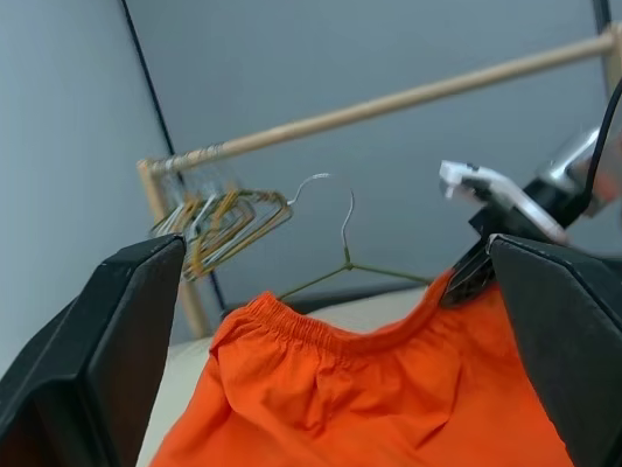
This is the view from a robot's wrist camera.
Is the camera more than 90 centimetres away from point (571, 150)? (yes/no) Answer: No.
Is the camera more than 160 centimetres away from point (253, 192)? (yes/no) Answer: No.
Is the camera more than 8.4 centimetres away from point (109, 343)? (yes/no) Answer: No.
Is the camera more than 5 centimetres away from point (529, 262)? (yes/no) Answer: Yes.
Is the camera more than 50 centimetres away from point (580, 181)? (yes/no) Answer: No.
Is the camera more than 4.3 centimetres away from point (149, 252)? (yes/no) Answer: Yes.
